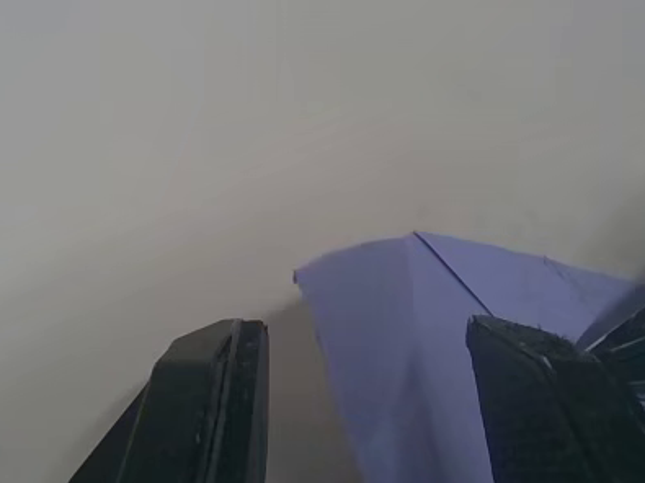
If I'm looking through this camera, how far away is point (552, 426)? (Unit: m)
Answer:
About 0.067 metres.
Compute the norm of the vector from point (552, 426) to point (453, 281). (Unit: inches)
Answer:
About 3.0 inches.
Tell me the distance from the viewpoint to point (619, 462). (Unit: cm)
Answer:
About 6.0 centimetres.
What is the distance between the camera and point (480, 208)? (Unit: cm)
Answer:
About 18.4 centimetres.
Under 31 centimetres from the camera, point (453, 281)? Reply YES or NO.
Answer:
YES.
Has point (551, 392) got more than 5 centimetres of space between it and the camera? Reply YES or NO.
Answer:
YES.
